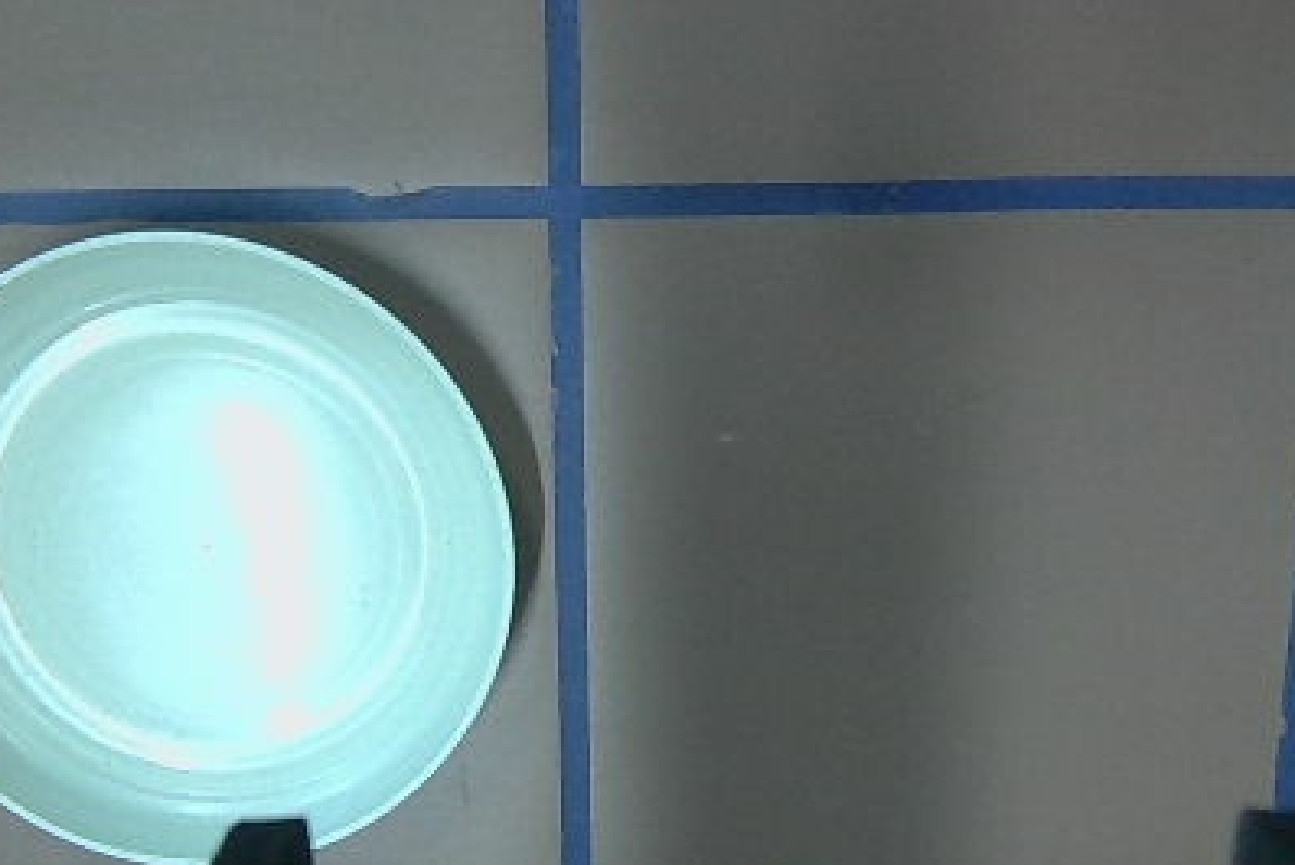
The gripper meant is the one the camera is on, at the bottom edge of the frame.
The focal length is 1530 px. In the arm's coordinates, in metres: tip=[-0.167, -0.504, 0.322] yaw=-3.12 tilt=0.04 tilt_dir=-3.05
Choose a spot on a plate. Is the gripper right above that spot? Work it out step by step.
Plate: at (187, 556)
Going straight down, the gripper lands at: (678, 399)
Offset right in the picture ≈ -0.156 m
Offset up in the picture ≈ -0.046 m
Picture right, in the arm's axes = (cos(yaw), sin(yaw)) = (cos(-3.12), sin(-3.12)) = (-1.000, -0.022)
Picture up, in the arm's axes = (-sin(yaw), cos(yaw)) = (0.022, -1.000)
Move = offset right · picture right + offset up · picture up = -0.156 · (-1.000, -0.022) + (-0.046) · (0.022, -1.000) = (0.155, 0.049) m
Target = tip + move = (-0.167, -0.504) + (0.155, 0.049) = (-0.012, -0.455) m
Distance to move = √(0.155² + 0.049²) = 0.163 m
Lined up (within 0.02 m)? 0.163 ≥ 0.02, so no
